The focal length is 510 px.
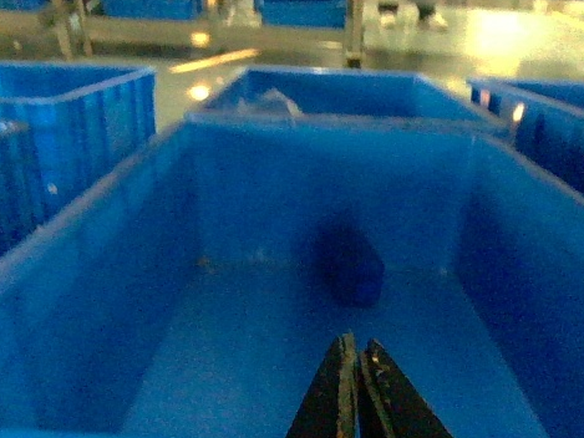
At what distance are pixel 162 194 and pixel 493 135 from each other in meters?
0.34

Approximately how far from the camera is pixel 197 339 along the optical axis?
0.44 m

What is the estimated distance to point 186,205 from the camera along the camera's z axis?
0.50 metres

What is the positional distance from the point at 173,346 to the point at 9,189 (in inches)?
8.22

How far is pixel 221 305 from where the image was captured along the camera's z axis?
1.597 ft

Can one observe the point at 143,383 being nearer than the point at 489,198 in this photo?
Yes

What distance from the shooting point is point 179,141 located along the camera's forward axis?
1.595 ft

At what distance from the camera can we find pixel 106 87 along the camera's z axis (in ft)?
2.46

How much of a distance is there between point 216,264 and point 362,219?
168mm

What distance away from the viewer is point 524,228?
388 millimetres

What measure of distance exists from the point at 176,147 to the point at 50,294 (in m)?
0.25

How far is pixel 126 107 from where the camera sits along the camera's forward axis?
841mm

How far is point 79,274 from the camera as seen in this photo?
0.881 feet

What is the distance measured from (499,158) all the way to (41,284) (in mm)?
377

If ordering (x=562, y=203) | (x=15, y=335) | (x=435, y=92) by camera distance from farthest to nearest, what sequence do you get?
(x=435, y=92), (x=562, y=203), (x=15, y=335)

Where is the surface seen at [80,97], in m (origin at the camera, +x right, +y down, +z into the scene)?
(-0.271, -0.155, 0.664)

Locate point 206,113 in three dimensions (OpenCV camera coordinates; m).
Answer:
(-0.089, -0.109, 0.536)

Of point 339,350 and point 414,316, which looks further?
point 414,316

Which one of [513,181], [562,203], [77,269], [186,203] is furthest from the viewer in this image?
[186,203]

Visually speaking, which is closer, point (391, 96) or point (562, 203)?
point (562, 203)

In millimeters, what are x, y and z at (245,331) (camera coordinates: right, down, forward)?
(-41, 102, 451)

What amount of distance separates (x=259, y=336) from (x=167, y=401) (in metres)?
0.10

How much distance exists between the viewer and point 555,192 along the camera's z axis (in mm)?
346
